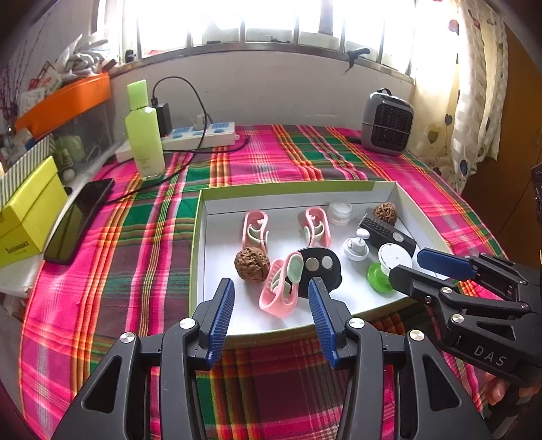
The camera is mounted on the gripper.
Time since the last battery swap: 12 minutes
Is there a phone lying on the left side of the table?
Yes, there is.
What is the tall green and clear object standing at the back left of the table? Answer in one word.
Bottle
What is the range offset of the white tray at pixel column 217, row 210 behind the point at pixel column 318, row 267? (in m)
0.065
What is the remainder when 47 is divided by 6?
The remainder is 5.
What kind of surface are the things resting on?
They are on a table covered with a colourful plaid tablecloth.
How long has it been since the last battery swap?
It has been 12 minutes since the last battery swap.
